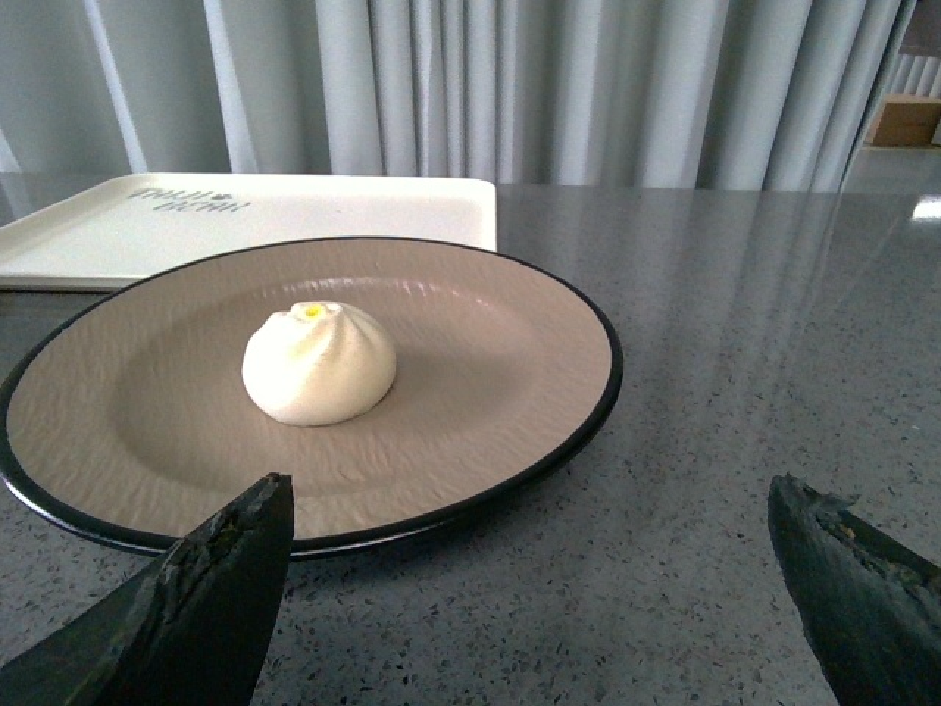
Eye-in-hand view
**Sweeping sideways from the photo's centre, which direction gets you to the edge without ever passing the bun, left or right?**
Right.

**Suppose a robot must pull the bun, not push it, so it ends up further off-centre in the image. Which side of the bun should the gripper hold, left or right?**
Left.

